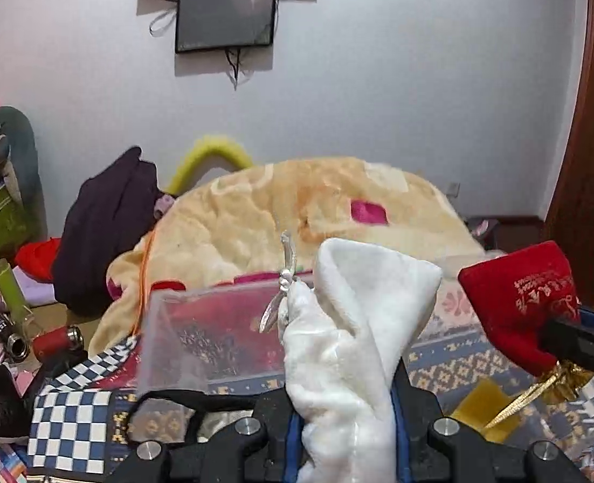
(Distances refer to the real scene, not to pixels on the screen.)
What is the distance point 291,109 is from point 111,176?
0.876m

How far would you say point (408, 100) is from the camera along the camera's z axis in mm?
1451

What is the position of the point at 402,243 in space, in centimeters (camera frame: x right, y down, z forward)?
(20.0, 0.3, 60.6)

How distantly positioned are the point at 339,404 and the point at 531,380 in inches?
8.66

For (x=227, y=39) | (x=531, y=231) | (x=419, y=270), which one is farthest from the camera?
(x=531, y=231)

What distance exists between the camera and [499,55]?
135.7 cm

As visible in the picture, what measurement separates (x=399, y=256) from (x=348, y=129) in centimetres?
147.3

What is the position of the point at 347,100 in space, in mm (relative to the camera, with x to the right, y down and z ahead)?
(212, -652, 1415)

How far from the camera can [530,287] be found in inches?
4.98

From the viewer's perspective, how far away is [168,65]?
119.1 centimetres

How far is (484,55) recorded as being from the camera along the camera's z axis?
1.355 m

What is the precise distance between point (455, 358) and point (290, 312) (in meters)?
0.182

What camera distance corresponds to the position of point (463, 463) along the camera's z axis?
0.054 meters

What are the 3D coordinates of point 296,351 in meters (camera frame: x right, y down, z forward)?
(-0.001, 0.032, 0.093)

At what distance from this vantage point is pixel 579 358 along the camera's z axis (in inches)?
3.81

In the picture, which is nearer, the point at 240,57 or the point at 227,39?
the point at 227,39

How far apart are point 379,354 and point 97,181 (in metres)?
0.915

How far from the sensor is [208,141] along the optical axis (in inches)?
54.76

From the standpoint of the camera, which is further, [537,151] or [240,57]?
[537,151]

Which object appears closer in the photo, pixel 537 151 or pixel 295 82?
pixel 295 82

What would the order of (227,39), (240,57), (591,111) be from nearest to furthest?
(227,39) → (240,57) → (591,111)

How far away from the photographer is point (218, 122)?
1.362 m

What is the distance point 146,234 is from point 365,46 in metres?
1.216
